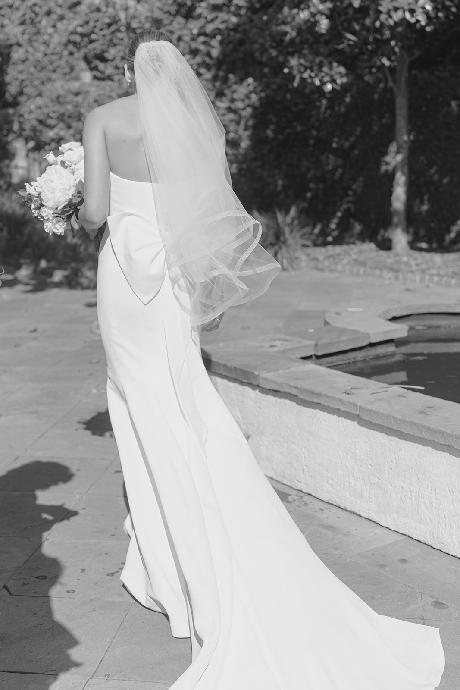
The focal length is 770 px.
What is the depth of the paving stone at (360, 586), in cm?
323.6
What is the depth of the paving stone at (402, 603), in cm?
304.1
